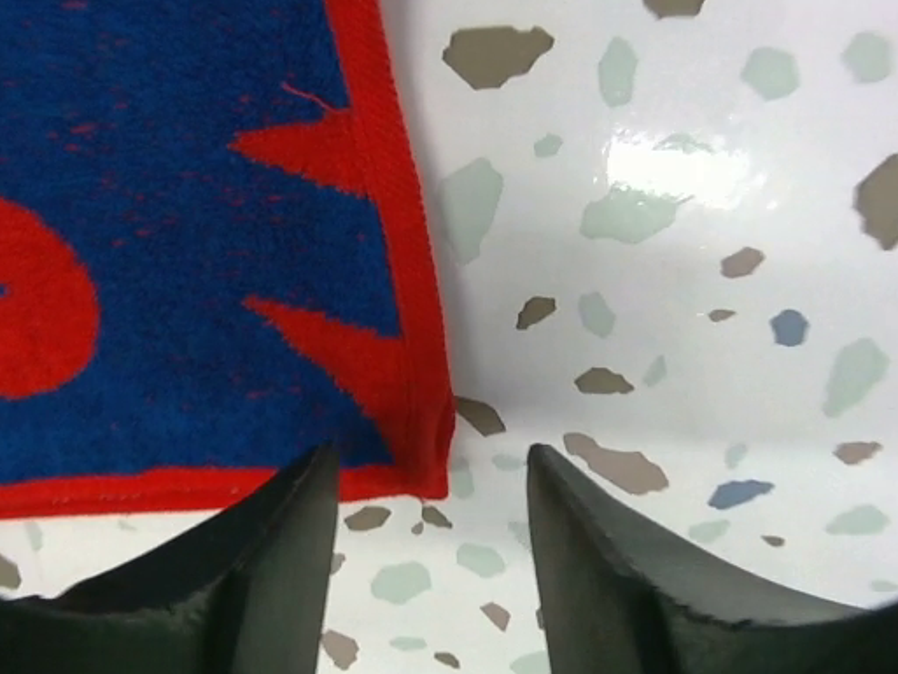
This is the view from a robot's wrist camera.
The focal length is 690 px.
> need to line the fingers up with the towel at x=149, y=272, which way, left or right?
Left.
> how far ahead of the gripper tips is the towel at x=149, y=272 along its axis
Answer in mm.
About 28 mm.
